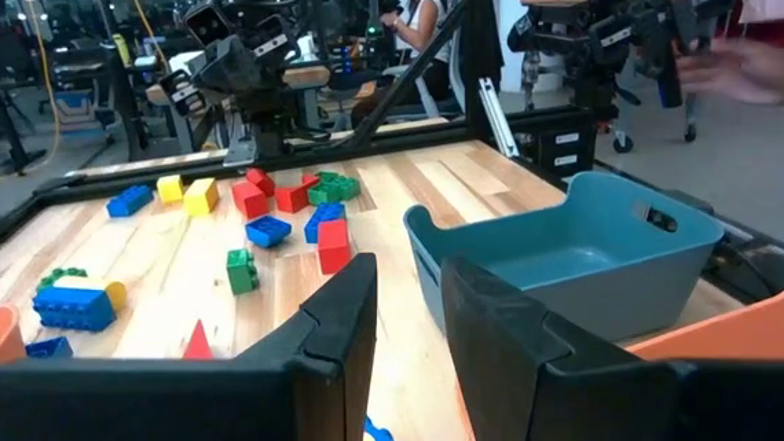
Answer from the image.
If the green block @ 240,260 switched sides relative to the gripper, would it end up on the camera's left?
no
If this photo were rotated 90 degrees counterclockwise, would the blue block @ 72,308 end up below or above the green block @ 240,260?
below
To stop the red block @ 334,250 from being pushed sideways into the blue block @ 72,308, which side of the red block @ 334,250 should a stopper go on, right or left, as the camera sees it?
left
